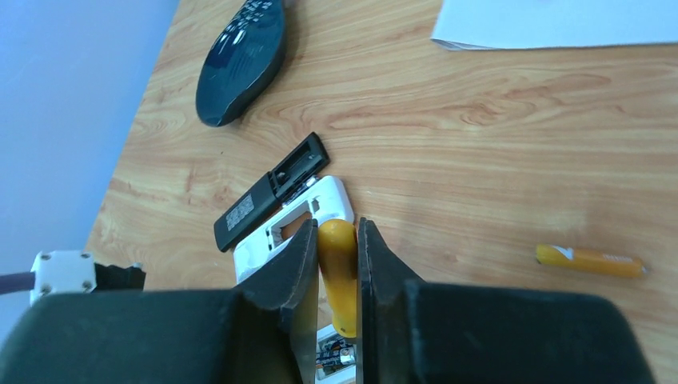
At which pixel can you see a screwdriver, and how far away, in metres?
(339, 271), 0.131 metres

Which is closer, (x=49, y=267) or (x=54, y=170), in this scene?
(x=49, y=267)

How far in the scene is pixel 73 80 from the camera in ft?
2.140

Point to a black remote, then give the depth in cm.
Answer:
(268, 193), 32.4 cm

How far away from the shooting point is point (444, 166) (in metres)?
0.236

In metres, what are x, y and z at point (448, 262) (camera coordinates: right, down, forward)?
(0.071, 0.045, 0.215)

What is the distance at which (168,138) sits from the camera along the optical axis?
551mm

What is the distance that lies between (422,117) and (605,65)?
111mm

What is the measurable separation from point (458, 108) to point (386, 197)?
81 mm

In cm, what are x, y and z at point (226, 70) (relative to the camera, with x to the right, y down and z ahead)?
(-14.6, -16.1, 45.9)

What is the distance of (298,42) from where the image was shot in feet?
1.302

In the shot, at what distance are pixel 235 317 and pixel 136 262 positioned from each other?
0.536m

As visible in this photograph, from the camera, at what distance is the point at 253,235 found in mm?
311

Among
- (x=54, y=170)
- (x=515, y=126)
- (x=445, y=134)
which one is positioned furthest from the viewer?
(x=54, y=170)

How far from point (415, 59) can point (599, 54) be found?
0.125m

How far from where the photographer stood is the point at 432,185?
0.237m

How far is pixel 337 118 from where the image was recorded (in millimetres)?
318

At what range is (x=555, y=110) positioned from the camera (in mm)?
202

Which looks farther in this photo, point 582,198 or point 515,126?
point 515,126

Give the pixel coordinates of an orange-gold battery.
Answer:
(590, 260)
